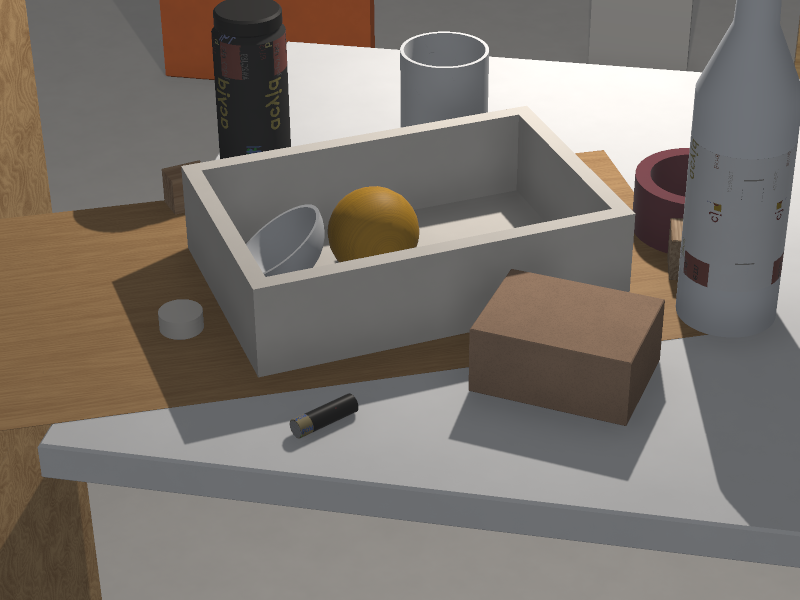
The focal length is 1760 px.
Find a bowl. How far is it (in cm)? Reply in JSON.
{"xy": [287, 239], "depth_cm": 140.2}
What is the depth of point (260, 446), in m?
1.208
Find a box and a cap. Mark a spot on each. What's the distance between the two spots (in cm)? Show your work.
Box: pixel (566, 346), depth ≈ 121.3 cm
Cap: pixel (181, 319), depth ≈ 131.6 cm
Offset in the image plane ≈ 27.9 cm
Depth offset = 131.6 - 121.3 = 10.3 cm
Straight-line distance = √(offset in the image plane² + depth offset²) = √(27.9² + 10.3²) = 29.7 cm
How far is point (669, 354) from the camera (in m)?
1.300
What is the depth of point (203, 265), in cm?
139.0
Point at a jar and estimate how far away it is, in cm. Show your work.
Location: (250, 77)
Edge pixels: (215, 80), (287, 75)
Apparent size = √((287 - 215)² + (80 - 75)²) = 72 px
Actual size ≈ 6.1 cm
Distance from the camera = focal length × actual size / apparent size = 1760 × 6.1 / 72 = 149.1 cm
